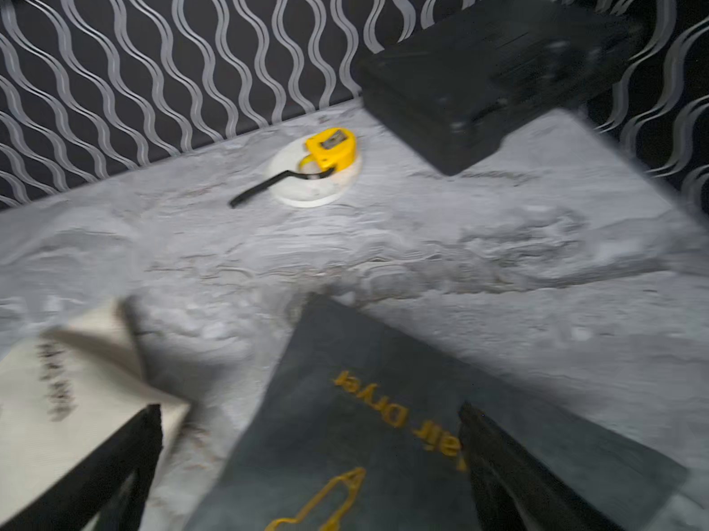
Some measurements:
[INFO] wrist-cam gripper alignment to the grey bag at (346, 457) (inches; use signs: + is right and down): +1, +3
[INFO] tool tip to the handle at (283, 175) (inches): 13
[INFO] measured depth of the grey bag (inches): 6
